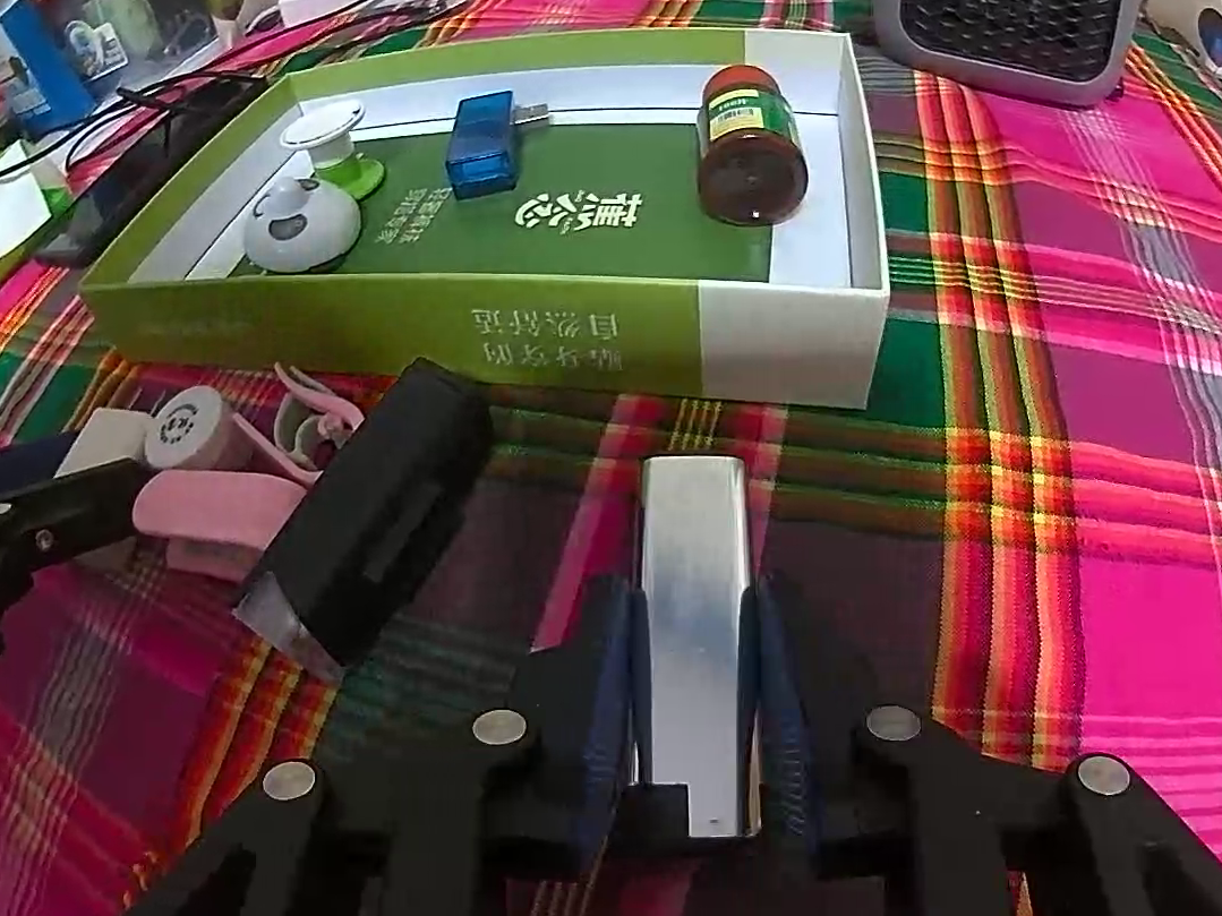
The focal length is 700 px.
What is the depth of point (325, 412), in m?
0.145
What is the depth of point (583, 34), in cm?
22.8
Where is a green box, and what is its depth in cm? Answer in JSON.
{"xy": [466, 339], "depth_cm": 15.3}
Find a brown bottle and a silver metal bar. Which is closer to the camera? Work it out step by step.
Brown bottle: at (749, 146), depth ≈ 17.7 cm
Silver metal bar: at (692, 565), depth ≈ 12.5 cm
Depths: 12.5 < 17.7
Closer: silver metal bar
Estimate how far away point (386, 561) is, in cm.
11.6
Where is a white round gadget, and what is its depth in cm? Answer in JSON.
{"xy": [301, 220], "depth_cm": 19.1}
